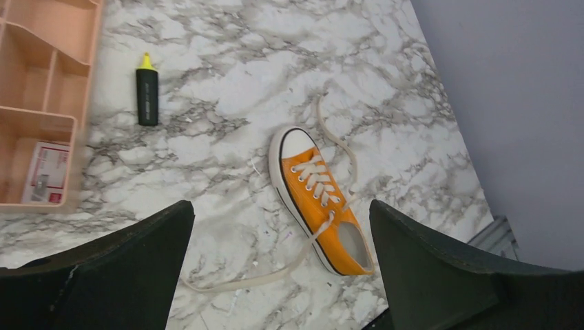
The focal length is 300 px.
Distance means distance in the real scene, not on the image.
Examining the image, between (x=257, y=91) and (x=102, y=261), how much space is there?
16.99 inches

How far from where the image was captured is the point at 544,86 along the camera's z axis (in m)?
0.62

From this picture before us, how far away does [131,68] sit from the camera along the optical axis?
1.287 ft

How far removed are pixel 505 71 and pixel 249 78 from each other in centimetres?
57.9

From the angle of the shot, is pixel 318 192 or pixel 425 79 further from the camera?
pixel 425 79

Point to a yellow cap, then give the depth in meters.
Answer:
(147, 64), 0.391 meters

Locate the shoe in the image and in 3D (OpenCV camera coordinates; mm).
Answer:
[308, 192], at (21, 35, 442)

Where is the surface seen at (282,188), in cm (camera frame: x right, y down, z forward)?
(-1.9, 2.9, 44.4)

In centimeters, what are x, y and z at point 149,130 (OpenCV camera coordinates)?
(-19.0, -4.9, 38.8)

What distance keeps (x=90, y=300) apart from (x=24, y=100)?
36.3 cm

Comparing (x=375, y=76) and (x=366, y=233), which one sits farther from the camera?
(x=375, y=76)

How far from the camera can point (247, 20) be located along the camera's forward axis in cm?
50.0

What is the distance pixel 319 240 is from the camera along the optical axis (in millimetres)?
443

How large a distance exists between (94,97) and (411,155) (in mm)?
571

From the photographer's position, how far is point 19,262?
0.30m

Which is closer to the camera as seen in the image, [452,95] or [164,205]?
[164,205]

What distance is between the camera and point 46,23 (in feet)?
1.08

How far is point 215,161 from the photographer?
0.42 metres

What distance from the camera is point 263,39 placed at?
20.00 inches
